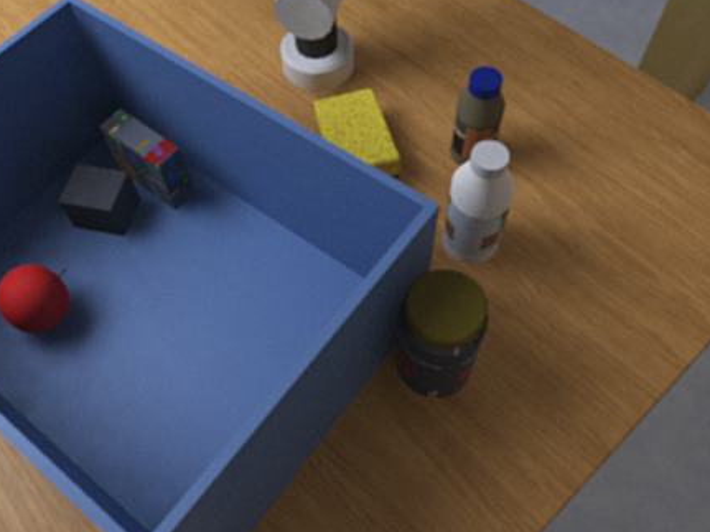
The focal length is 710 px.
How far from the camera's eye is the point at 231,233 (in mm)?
696

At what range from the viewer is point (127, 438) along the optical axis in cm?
59.6

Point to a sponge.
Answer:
(358,129)

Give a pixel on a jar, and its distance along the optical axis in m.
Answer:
(440,331), 0.515 m

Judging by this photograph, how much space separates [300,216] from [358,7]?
34.1cm

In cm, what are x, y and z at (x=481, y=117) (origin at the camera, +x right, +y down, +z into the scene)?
(11.9, -13.9, 66.7)

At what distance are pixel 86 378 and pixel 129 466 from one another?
93 millimetres

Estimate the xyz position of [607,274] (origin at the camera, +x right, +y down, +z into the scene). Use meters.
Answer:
(0.234, 0.007, 0.671)

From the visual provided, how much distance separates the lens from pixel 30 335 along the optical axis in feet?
2.11

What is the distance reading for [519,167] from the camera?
0.73 metres

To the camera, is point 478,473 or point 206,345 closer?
point 478,473

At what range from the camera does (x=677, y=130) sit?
75.3cm

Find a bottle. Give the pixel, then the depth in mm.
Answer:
(478, 205), 596 mm

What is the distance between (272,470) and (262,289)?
7.79 inches

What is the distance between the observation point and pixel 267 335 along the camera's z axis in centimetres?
64.2

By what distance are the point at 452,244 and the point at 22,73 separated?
0.42 m

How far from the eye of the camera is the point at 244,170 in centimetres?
65.7

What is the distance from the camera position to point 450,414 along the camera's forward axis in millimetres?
607
